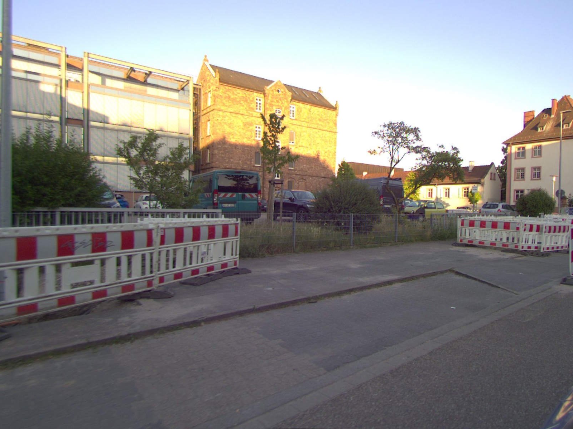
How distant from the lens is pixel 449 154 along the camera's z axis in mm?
14818

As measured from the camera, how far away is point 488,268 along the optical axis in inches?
337

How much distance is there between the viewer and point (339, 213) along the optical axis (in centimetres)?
1366

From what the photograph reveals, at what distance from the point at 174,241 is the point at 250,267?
2.47 m

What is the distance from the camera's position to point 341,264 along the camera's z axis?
8.43m

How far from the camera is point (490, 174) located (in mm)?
59818

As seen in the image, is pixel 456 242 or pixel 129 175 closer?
pixel 129 175

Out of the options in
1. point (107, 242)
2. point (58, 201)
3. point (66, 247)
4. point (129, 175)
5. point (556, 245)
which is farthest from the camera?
point (556, 245)

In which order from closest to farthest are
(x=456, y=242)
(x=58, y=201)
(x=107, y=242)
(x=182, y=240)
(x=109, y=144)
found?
(x=107, y=242)
(x=182, y=240)
(x=58, y=201)
(x=456, y=242)
(x=109, y=144)

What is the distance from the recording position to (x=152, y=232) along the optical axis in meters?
5.32

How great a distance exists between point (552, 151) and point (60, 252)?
63.6 metres

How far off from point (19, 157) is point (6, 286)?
8.26 ft

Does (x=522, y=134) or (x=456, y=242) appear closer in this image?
(x=456, y=242)

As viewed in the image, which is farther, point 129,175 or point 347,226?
point 347,226

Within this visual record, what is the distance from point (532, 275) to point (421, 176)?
9.48 meters

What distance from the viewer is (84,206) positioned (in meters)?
8.18

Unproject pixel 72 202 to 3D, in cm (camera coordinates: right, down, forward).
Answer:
(-494, -28, 842)

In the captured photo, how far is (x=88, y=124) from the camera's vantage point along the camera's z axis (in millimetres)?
40478

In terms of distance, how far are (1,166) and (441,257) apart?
10675mm

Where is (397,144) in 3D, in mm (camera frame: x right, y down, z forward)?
(5124, -3091, 16206)

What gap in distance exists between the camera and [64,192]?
822 centimetres

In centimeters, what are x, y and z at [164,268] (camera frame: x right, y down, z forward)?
(-233, 99, 690)

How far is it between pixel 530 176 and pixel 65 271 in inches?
2483
